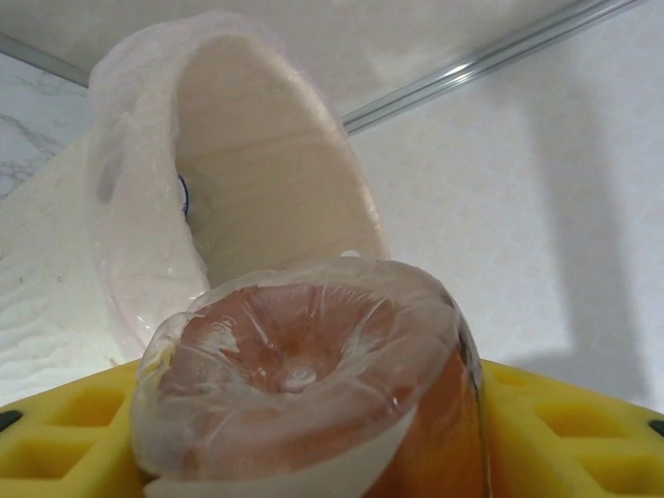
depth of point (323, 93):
354 millimeters.
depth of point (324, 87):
707 millimeters.
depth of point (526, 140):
696 millimeters.
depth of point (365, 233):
396 millimeters.
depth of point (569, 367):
650 millimeters.
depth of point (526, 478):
59 millimeters.
